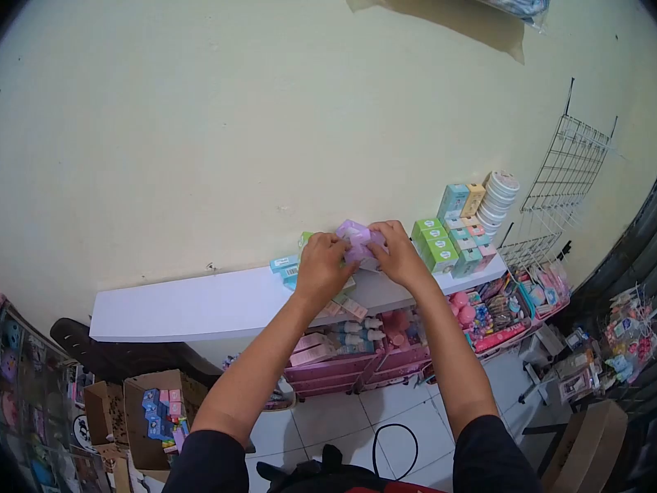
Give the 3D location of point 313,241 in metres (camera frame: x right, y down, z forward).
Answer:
(-0.028, -0.009, 0.467)

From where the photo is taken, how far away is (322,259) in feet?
1.385

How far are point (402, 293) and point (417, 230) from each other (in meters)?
0.153

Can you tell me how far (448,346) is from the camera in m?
0.346

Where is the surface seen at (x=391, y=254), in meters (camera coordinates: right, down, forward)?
(0.110, 0.014, 0.431)

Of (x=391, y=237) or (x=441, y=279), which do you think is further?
(x=441, y=279)

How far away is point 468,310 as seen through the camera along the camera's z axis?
2.188 ft

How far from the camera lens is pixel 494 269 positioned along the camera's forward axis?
21.20 inches

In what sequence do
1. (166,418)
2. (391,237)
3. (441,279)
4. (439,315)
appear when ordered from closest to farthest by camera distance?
1. (439,315)
2. (391,237)
3. (441,279)
4. (166,418)

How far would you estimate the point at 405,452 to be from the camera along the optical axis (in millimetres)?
1202

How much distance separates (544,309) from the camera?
2.743 ft

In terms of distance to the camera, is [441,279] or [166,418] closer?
[441,279]

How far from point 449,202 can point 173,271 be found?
677 mm

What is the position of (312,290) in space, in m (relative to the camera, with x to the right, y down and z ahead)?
(-0.025, 0.068, 0.390)

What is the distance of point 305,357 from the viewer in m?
0.601

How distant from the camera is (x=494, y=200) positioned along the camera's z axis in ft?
1.592

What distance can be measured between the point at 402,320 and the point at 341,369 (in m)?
0.472

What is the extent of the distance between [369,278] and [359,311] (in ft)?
0.275

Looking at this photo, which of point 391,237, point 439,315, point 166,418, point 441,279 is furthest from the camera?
point 166,418

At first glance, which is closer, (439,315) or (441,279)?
(439,315)

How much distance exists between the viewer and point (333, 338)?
0.662m

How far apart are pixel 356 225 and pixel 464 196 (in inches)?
10.04

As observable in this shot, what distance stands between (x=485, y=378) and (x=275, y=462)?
4.194 feet
